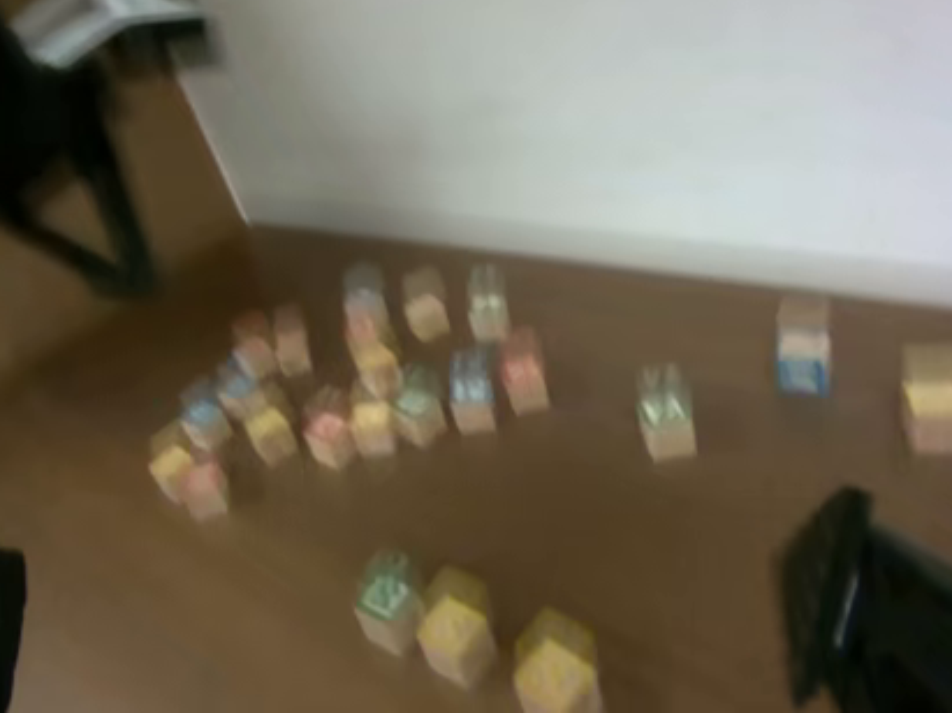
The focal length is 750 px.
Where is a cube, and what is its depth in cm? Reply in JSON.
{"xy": [455, 635], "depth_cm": 41.7}
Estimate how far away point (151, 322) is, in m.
0.97
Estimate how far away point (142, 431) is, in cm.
75.3
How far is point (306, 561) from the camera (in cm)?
53.9
